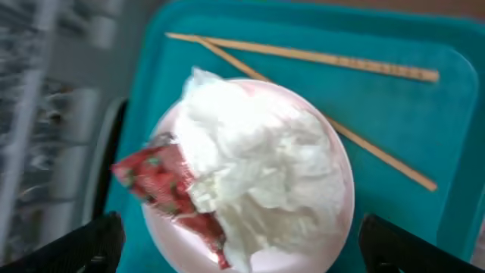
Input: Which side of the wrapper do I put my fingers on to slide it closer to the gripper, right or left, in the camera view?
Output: left
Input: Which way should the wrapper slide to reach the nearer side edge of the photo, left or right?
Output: left
